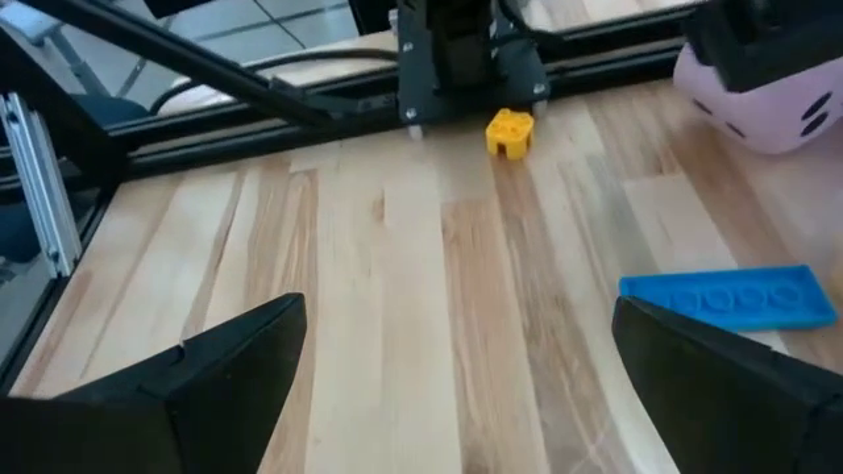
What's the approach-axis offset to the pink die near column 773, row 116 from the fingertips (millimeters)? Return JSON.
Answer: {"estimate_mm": 186}
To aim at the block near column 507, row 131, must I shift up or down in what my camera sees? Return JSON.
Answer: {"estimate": "up"}
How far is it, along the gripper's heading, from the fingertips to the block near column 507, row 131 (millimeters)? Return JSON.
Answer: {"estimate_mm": 245}
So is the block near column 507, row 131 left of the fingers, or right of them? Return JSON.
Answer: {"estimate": "right"}
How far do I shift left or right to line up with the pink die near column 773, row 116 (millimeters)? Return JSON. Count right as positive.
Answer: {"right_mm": 212}
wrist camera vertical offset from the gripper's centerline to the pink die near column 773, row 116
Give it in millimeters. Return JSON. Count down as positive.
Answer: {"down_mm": -34}
